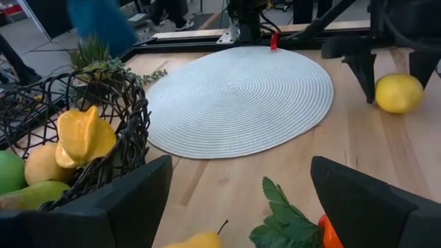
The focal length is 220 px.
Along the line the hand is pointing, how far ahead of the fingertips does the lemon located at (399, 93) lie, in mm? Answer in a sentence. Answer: Only counting the approach direction, the lemon located at (399, 93) is forward of the fingertip plane by 209 millimeters.
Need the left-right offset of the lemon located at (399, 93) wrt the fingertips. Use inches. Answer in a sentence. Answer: The arm's lateral step to align the jaws with the lemon located at (399, 93) is 9.3 inches to the right.
